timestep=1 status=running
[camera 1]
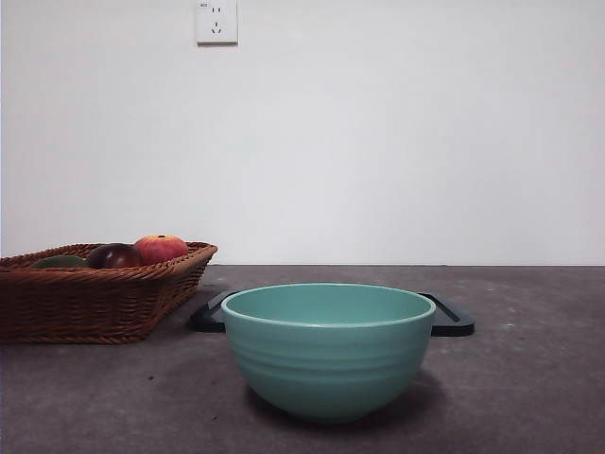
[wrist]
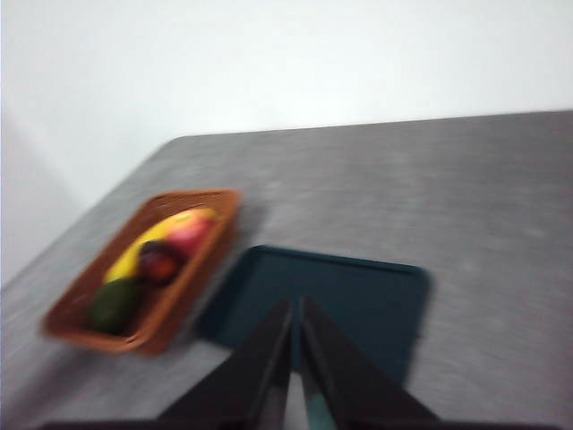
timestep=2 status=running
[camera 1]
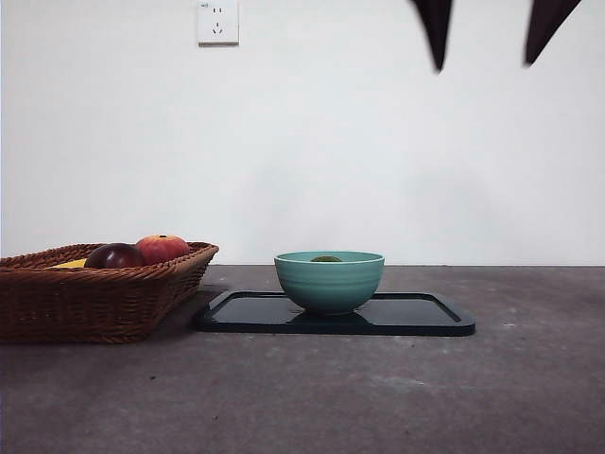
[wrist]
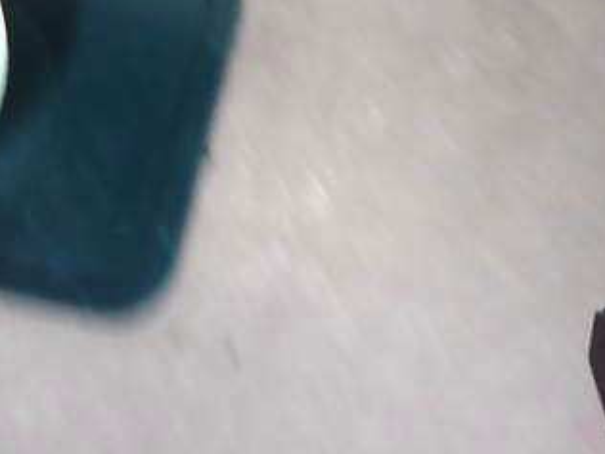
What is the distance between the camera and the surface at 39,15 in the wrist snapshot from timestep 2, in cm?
34.9
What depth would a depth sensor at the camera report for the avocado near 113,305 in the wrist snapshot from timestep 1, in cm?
52.4
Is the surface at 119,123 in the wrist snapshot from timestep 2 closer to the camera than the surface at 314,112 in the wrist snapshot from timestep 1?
Yes
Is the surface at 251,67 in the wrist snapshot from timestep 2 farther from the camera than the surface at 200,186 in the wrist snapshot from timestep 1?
No
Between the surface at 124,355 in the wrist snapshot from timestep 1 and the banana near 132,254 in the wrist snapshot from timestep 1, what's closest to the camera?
surface at 124,355 in the wrist snapshot from timestep 1
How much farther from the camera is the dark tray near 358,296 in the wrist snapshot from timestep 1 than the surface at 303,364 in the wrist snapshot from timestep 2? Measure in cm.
10.1
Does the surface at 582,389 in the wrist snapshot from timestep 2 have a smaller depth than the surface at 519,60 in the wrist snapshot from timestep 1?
Yes
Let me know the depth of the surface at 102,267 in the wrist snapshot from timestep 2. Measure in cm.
35.4
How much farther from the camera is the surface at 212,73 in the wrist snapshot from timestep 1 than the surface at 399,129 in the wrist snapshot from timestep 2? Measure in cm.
48.4
